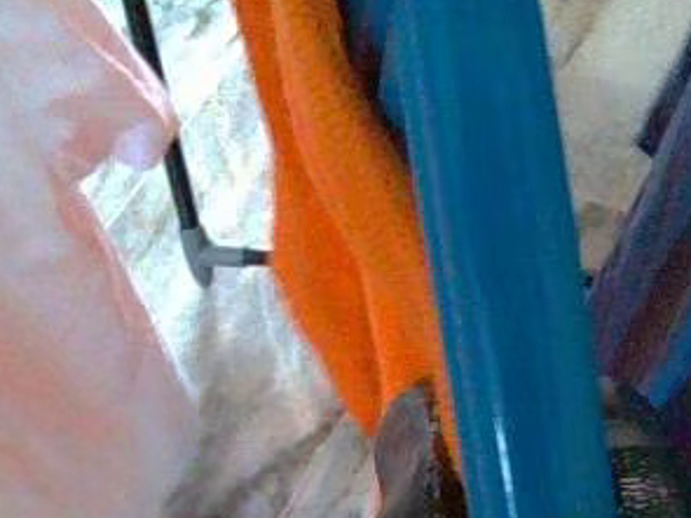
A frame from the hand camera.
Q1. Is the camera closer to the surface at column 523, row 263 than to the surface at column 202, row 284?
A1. yes

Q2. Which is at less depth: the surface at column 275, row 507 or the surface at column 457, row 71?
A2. surface at column 457, row 71

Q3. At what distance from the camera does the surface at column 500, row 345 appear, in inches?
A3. 2.3

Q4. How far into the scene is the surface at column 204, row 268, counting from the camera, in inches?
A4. 33.9

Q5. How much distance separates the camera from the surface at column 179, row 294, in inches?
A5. 33.7

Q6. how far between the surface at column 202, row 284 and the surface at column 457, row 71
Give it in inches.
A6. 31.8

